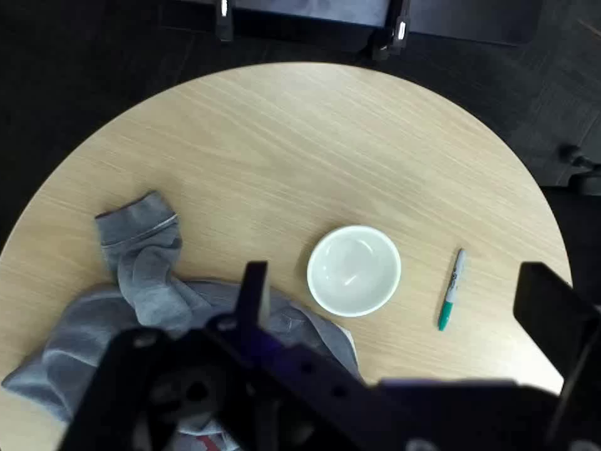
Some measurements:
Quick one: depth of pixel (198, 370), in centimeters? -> 11.1cm.
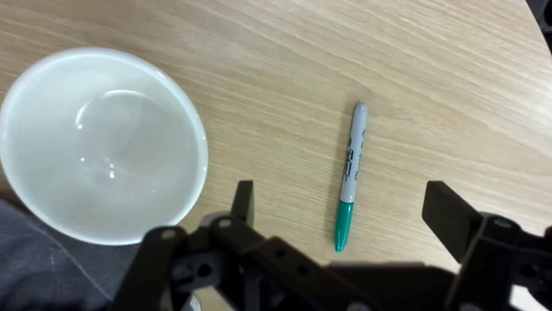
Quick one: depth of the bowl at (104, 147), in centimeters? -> 24.2cm.
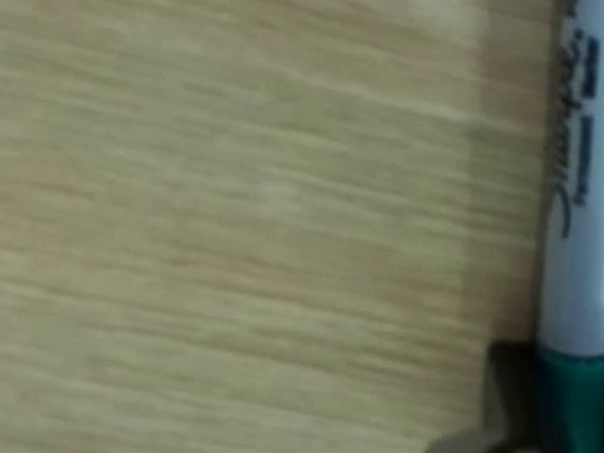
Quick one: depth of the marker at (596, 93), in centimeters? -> 14.2cm.
